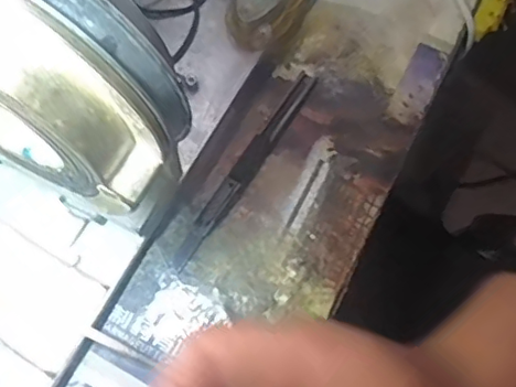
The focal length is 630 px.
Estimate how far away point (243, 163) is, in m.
0.377
